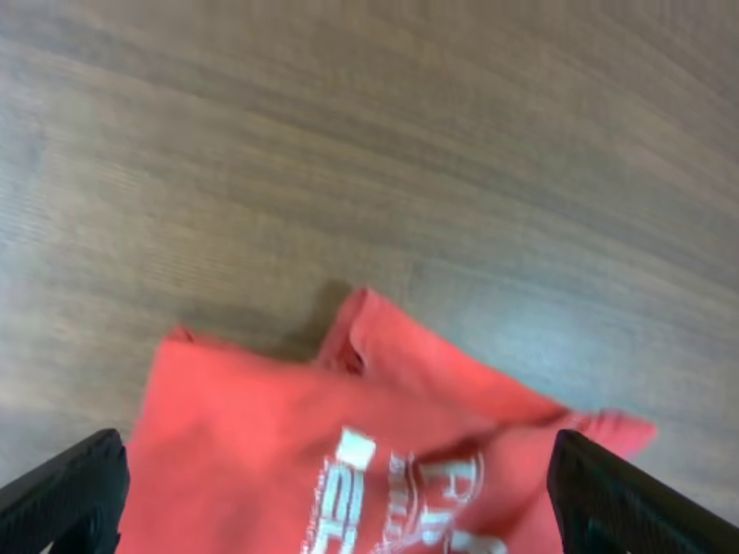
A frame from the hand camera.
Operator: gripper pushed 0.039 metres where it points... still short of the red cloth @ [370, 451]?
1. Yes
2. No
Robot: 1
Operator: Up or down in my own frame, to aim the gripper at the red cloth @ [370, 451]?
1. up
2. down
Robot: 2
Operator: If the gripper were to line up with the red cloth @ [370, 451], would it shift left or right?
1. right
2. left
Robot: 1
